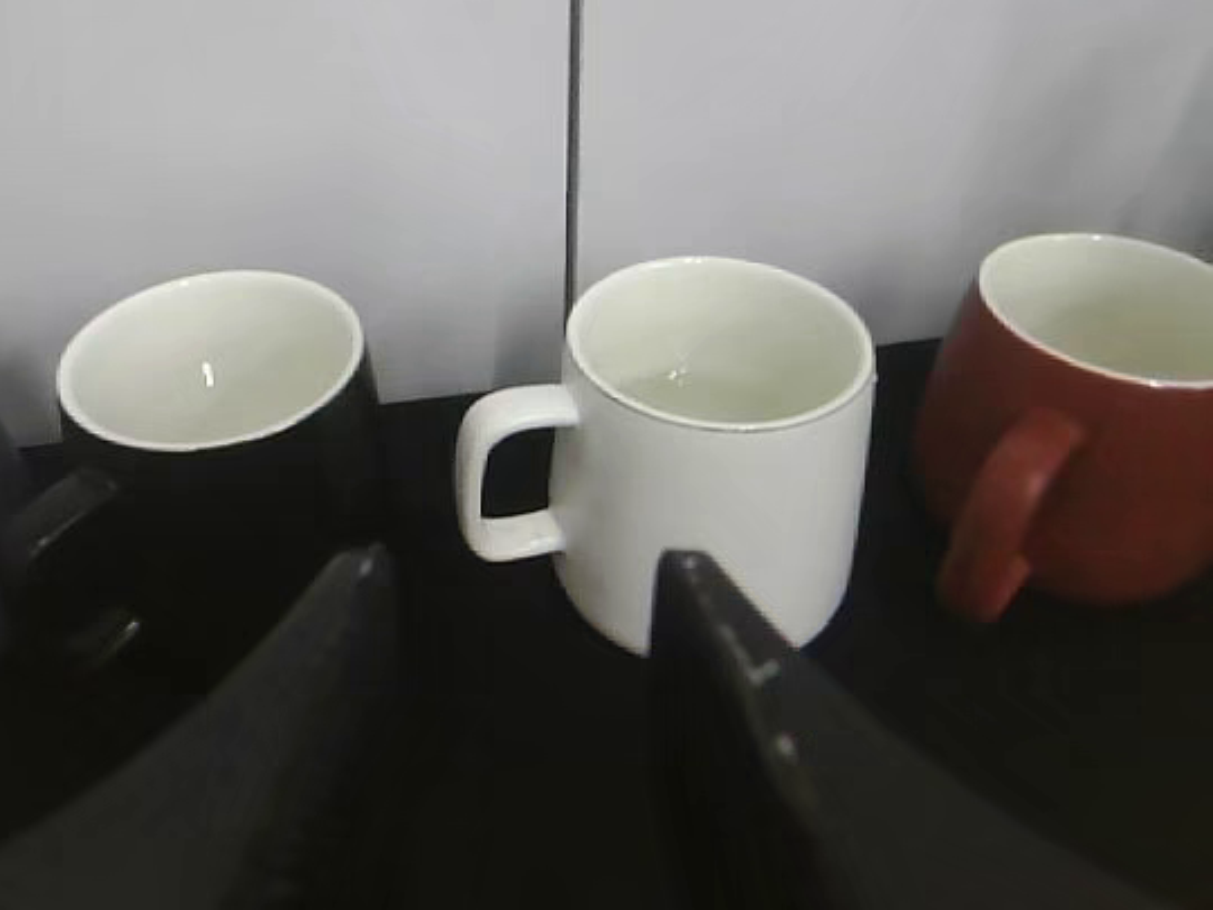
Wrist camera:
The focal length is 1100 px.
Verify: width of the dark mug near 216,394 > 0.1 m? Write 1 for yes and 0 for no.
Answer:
0
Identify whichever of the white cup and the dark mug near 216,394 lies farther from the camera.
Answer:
the dark mug
